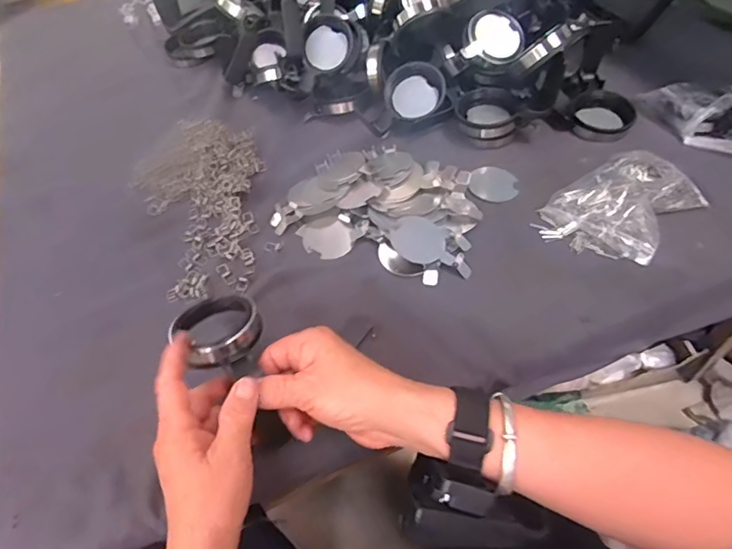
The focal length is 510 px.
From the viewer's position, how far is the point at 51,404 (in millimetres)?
426

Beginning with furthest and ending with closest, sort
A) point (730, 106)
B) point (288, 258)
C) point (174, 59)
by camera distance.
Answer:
point (174, 59), point (730, 106), point (288, 258)

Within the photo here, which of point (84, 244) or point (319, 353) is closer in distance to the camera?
point (319, 353)

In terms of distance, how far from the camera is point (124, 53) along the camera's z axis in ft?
2.533

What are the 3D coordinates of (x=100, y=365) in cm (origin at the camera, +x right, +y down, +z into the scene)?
(-24.8, 8.5, 45.7)

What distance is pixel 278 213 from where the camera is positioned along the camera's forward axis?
0.554 m

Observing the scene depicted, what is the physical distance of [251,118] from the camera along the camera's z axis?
2.213ft

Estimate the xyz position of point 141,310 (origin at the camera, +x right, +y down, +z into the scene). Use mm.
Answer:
(-223, 36, 488)

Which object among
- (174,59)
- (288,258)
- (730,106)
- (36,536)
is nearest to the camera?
(36,536)

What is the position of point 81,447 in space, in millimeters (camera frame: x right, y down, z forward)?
(-237, 144, 407)

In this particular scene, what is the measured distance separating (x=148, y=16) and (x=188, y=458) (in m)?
0.810

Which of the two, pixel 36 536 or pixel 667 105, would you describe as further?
pixel 667 105

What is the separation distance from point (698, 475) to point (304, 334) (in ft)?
0.807

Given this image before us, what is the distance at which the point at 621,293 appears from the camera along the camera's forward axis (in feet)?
1.598

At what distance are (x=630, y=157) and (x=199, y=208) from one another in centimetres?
46.5

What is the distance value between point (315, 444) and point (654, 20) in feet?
2.273

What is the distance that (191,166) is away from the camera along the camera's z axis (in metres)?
0.553

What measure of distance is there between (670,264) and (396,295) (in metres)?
0.257

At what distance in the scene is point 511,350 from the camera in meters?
0.452

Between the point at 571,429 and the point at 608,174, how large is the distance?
0.323 metres

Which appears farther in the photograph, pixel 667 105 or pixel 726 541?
pixel 667 105

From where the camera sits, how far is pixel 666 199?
52.3cm

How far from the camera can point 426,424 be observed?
0.327 metres
